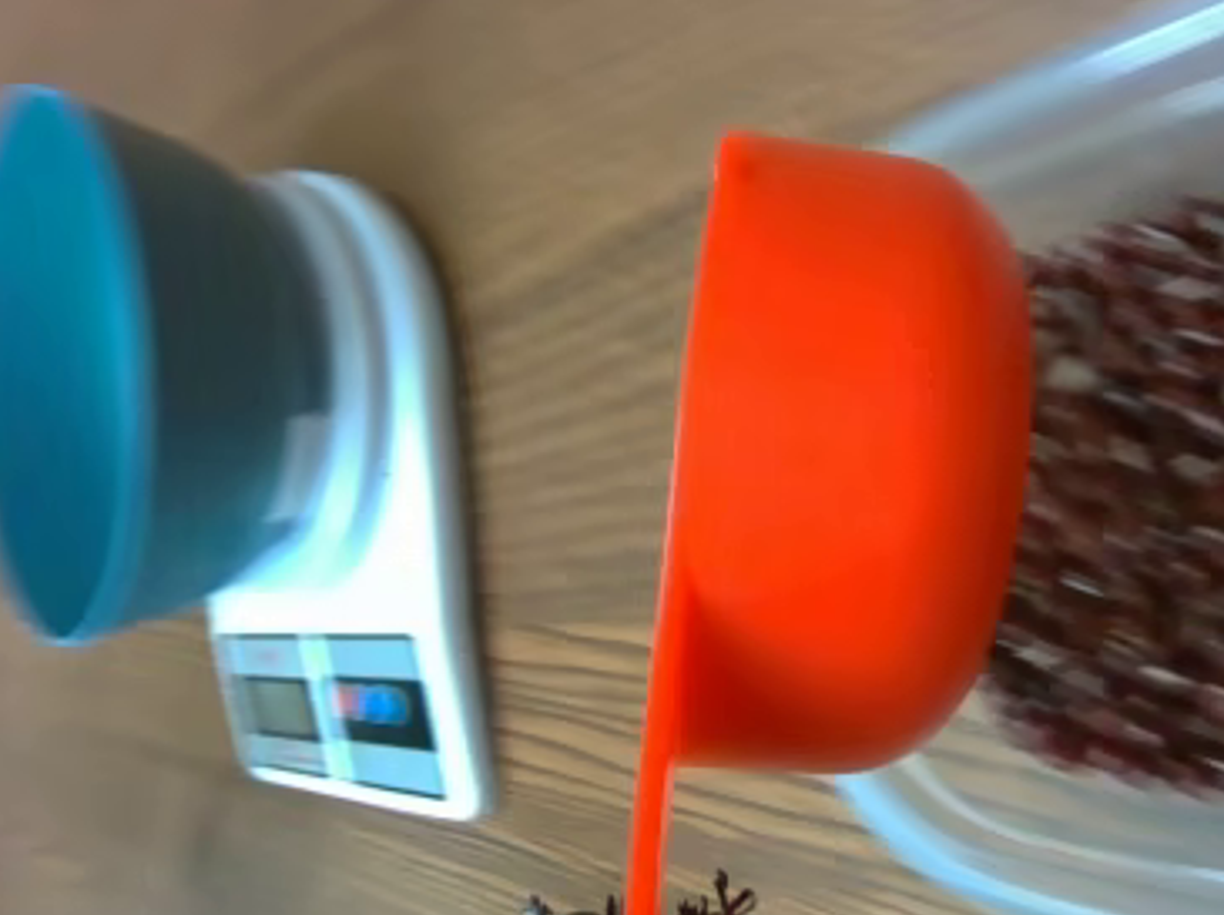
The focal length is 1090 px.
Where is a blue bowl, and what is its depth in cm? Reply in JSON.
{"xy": [142, 360], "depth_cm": 27.1}
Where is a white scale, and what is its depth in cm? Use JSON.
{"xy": [343, 618], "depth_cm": 36.9}
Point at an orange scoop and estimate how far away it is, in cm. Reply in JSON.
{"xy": [856, 380], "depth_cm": 9.7}
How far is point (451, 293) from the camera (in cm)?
35.2
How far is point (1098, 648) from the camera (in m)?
0.178
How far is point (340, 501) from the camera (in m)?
0.340
